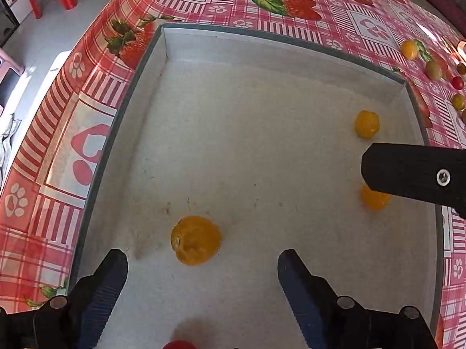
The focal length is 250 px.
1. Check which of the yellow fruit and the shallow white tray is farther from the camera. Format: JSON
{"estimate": "shallow white tray"}
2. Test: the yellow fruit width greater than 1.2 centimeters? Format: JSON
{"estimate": true}
